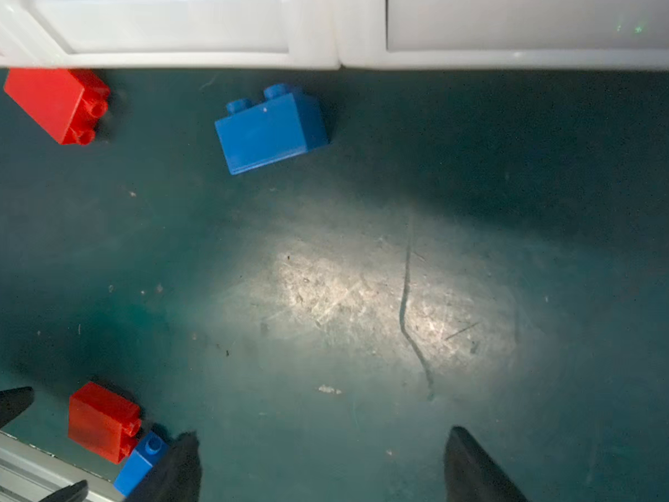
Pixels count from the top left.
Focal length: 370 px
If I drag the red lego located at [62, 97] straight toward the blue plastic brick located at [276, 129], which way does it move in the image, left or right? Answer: right
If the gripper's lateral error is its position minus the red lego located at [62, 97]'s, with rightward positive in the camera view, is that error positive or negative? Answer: positive
